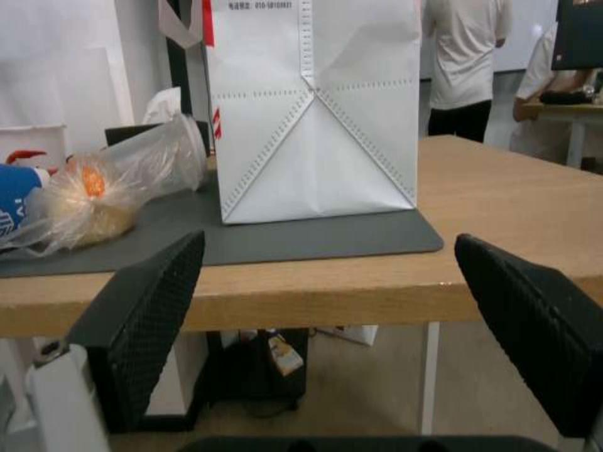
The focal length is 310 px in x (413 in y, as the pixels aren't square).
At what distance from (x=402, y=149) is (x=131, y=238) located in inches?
10.66

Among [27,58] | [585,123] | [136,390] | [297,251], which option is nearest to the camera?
[136,390]

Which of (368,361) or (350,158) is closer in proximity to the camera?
(350,158)

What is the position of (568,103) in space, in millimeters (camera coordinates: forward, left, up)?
(1110, -992, 349)

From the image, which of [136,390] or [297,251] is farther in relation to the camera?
[297,251]

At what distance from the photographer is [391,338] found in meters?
1.383

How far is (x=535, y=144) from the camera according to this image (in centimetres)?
146.4

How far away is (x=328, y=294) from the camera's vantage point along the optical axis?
0.191 m

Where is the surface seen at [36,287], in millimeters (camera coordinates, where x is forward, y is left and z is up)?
(237, 206, -34)

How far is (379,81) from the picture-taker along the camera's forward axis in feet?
0.894

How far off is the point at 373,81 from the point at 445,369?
117.9cm

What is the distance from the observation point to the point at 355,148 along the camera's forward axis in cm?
28.6

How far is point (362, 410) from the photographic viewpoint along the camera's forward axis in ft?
3.557

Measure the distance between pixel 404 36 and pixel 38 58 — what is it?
971 millimetres

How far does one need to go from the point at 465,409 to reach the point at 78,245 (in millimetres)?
1174

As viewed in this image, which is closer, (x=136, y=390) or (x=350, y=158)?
(x=136, y=390)

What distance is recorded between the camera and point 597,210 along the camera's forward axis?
25.0 cm

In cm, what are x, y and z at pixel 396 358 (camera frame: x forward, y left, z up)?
(128.4, -40.5, -41.3)

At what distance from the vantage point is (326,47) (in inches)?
10.63

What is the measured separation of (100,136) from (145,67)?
0.625 ft

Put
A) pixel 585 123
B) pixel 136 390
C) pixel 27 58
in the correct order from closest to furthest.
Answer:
pixel 136 390, pixel 27 58, pixel 585 123

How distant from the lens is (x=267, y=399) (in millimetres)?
1081

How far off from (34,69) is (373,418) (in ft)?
4.205
